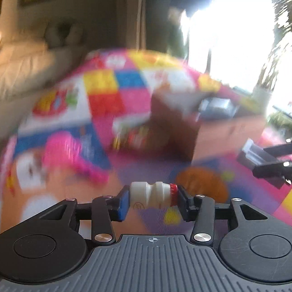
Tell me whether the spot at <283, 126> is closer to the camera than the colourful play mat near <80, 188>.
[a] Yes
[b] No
b

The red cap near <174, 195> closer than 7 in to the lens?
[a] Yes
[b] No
a

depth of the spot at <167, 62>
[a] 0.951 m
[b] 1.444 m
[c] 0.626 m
c

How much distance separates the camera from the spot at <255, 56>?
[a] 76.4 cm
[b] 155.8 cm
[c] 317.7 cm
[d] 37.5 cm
b

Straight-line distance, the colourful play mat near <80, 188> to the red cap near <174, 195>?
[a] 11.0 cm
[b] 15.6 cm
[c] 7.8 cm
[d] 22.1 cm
b

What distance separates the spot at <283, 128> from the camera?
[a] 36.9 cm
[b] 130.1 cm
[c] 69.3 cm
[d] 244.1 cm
b

